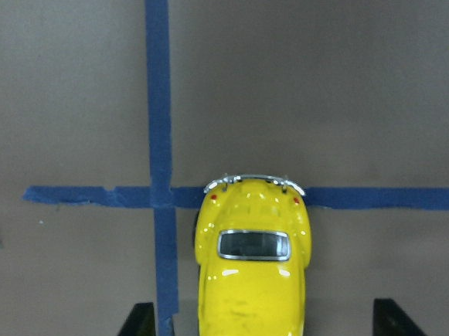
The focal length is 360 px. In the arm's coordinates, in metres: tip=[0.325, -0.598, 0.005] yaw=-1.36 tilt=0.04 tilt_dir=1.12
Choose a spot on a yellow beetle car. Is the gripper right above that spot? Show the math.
Yellow beetle car: pixel (253, 242)
Going straight down, the gripper lands at: (262, 310)
Gap right in the picture ≈ -0.004 m
Gap up in the picture ≈ 0.039 m
Picture right, in the arm's axes = (cos(yaw), sin(yaw)) = (cos(-1.36), sin(-1.36)) = (0.209, -0.978)
Picture up, in the arm's axes = (-sin(yaw), cos(yaw)) = (0.978, 0.209)
Move = gap right × picture right + gap up × picture up = -0.004 × (0.209, -0.978) + 0.039 × (0.978, 0.209) = (0.037, 0.012) m
Goal = tip + move = (0.325, -0.598) + (0.037, 0.012) = (0.362, -0.586) m
Length of the move = √(0.037² + 0.012²) = 0.039 m
Lined up (within 0.02 m)? 0.039 ≥ 0.02, so no
